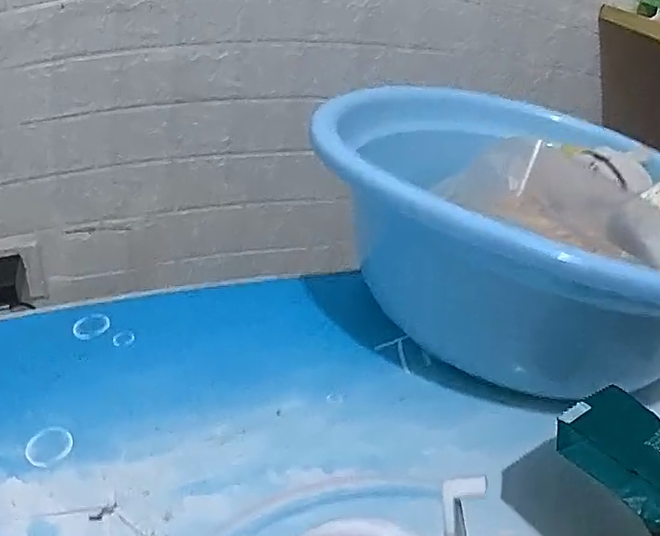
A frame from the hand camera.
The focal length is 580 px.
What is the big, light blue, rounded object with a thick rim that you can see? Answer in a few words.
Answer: A plastic basin
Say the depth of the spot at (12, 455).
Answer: 19.9 cm
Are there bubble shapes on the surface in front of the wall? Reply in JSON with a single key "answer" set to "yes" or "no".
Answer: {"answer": "yes"}
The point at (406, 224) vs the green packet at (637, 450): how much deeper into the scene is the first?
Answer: 6.6 cm
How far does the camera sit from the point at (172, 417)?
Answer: 22.5 cm
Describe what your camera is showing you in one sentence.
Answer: A light blue plastic basin holding clear plastic packaging sits on a blue and white surface printed with bubbles, with a dark green packet at the right edge and a pale brick wall behind.
